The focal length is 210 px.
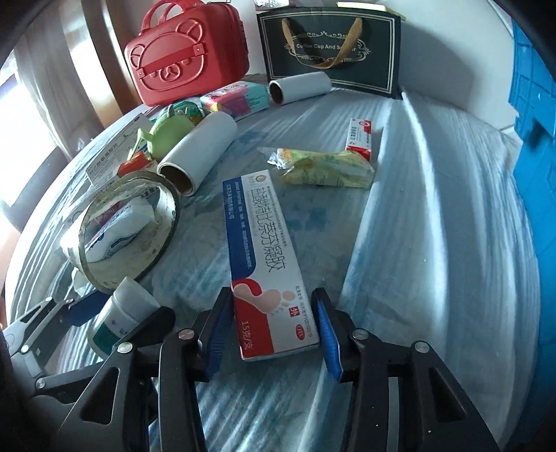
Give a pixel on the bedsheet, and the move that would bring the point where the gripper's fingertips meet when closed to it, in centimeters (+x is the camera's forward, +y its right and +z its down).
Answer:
(434,209), offset (-0.1, 12.1, -5.8)

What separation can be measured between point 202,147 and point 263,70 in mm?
479

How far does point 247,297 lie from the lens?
0.108 meters

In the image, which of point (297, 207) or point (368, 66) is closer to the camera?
point (297, 207)

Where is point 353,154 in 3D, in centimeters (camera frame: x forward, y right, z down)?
(17.1, 7.1, -7.3)

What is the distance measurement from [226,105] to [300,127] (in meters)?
0.107

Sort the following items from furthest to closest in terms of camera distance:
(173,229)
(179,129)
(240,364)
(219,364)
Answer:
(179,129) → (173,229) → (240,364) → (219,364)

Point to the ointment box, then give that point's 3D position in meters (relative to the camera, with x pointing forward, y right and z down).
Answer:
(268, 264), at (0.119, -0.003, 0.015)

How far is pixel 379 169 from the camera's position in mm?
161

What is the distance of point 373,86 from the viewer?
0.971ft

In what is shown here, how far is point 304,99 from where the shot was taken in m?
0.299

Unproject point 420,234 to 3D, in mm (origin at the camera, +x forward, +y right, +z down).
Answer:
(131, 109, -2)

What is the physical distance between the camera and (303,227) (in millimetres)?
156

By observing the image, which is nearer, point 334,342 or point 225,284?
point 334,342

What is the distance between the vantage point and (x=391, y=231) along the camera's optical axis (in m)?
0.137

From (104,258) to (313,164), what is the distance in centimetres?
19.9

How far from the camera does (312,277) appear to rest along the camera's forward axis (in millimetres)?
133

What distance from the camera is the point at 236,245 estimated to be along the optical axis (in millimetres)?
128

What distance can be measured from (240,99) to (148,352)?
12.04 inches
